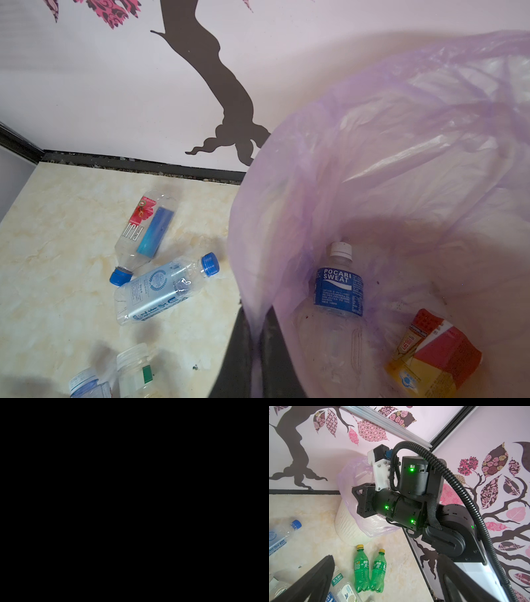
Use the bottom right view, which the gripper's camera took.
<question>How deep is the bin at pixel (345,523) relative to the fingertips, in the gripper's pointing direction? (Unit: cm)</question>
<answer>27.5 centimetres</answer>
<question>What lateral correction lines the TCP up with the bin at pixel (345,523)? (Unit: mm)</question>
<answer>147 millimetres left</answer>
